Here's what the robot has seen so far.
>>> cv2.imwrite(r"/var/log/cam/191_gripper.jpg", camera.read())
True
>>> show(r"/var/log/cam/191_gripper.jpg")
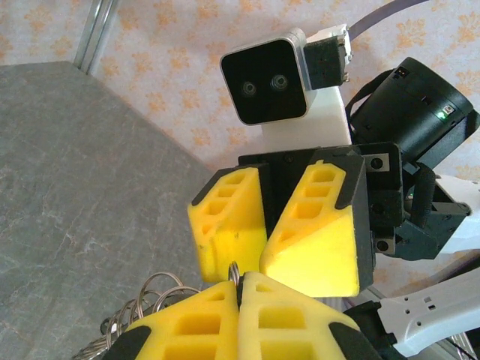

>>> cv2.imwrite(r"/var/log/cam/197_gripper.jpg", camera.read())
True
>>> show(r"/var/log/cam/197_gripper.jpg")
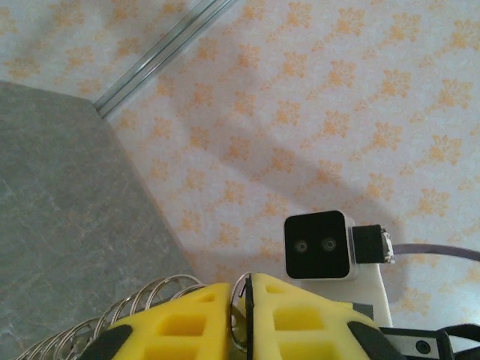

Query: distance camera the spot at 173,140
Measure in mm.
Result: 668 millimeters.
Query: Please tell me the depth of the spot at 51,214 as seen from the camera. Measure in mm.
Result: 424 millimeters.
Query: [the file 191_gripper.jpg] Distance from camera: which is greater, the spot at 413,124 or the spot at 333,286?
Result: The spot at 413,124.
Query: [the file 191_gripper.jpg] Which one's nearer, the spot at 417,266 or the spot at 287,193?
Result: The spot at 287,193.
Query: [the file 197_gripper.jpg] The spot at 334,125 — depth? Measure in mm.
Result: 562 millimeters.
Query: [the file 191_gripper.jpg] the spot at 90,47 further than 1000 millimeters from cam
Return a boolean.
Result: False
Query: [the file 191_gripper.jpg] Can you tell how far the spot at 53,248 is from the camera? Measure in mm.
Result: 372 millimeters.
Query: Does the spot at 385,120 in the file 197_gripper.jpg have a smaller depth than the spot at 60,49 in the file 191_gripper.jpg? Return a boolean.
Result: True
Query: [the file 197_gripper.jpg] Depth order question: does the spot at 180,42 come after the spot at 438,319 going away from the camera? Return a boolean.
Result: True
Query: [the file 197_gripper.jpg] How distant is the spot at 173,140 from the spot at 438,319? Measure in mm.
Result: 631 millimeters.
